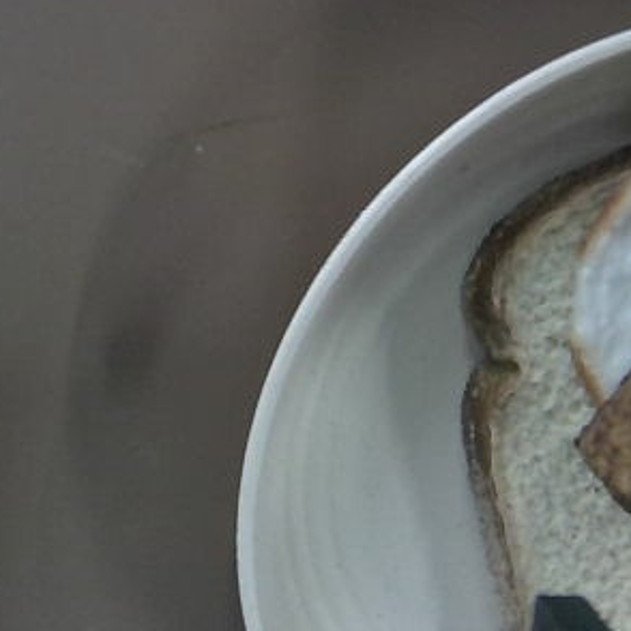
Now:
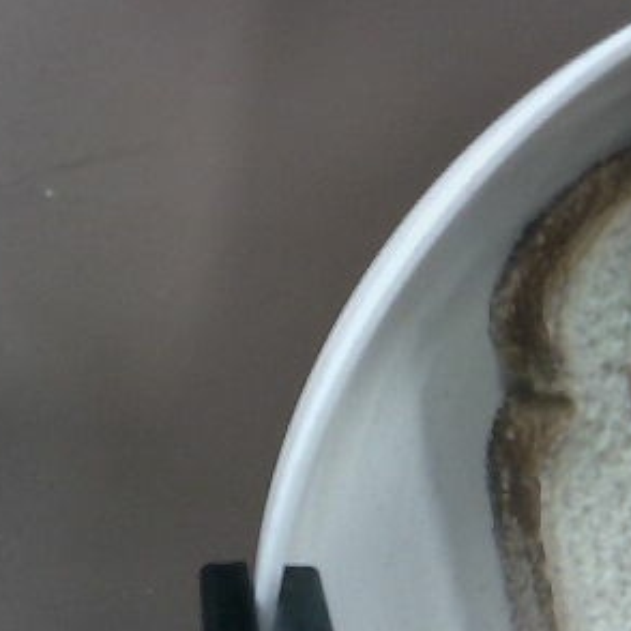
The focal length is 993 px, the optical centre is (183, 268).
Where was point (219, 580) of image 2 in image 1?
on the gripper
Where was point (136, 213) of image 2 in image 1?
[266, 171]
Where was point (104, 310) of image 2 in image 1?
[234, 252]
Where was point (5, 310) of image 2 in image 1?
[153, 247]
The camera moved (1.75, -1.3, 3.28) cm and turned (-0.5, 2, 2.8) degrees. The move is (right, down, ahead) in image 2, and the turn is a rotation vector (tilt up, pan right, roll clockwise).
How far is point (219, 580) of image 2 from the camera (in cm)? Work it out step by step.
Match in image 1: it moves with the camera, so can't triangulate
Depth by eye ~ 15.1 cm
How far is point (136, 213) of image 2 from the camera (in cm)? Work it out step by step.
Match in image 1: (266, 171)
Lens distortion: small
Without the rotation = (266, 171) rotated by (0.5, -2, -2.8) degrees = (226, 159)
Disparity in x = 226 - 136 = 90 px
Pixels from centre = 226 - 183 = 43 px
Depth = (focal length * move right - pixels from centre * move ahead) / disparity = (993 * 1.75 - 43 * 3.28) / 90 = (1737.75 - 141.04) / 90 = 1596.71 / 90 = 17.7 cm
